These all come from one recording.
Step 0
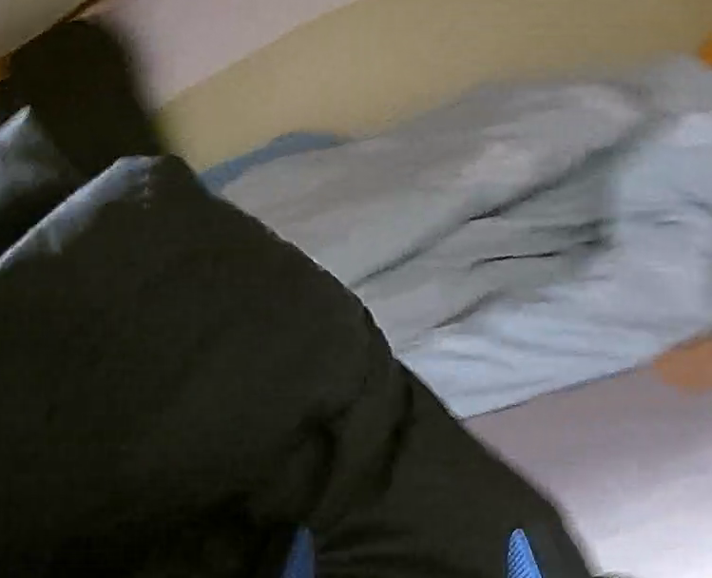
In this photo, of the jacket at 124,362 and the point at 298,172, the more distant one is the point at 298,172.
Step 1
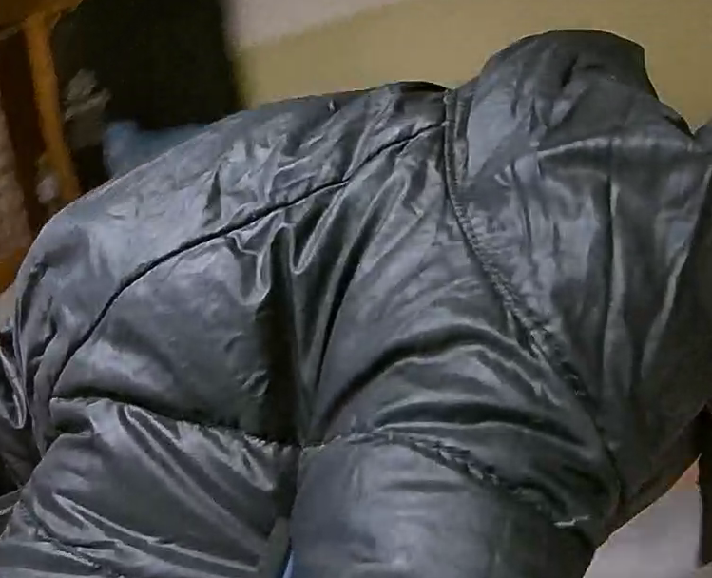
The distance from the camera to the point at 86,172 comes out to 1309 mm.
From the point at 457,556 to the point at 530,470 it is 18 mm.
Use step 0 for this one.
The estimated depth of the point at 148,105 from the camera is 1118 mm.
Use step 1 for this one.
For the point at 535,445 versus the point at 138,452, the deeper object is the point at 138,452.
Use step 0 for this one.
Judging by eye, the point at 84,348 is 88 mm from the camera.
